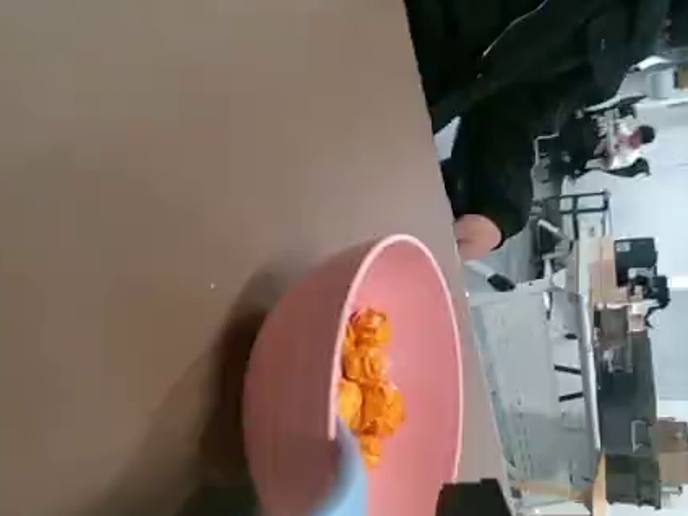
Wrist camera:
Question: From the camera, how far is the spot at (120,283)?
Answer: 19.2 cm from the camera.

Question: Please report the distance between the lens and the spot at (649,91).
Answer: Around 187.5 cm.

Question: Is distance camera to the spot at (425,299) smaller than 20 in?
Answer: Yep

